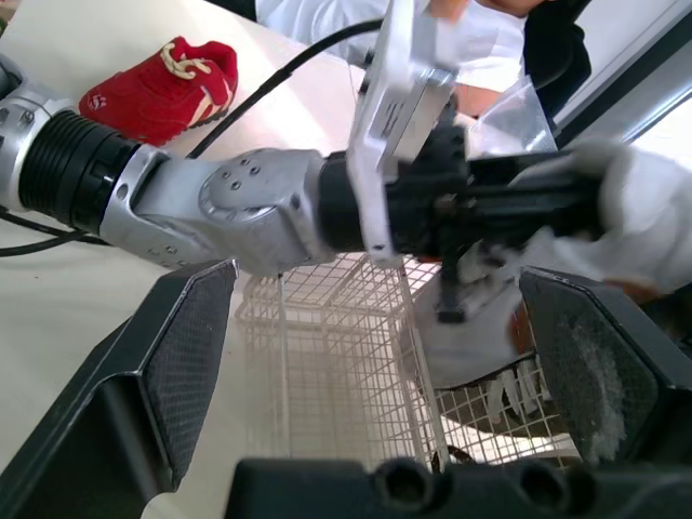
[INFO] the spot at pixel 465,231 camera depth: 17.7 cm
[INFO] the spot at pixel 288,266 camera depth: 21.5 cm
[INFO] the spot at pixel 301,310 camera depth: 36.0 cm
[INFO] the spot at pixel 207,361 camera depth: 8.3 cm
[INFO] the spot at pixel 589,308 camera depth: 7.3 cm
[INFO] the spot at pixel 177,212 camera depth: 20.0 cm
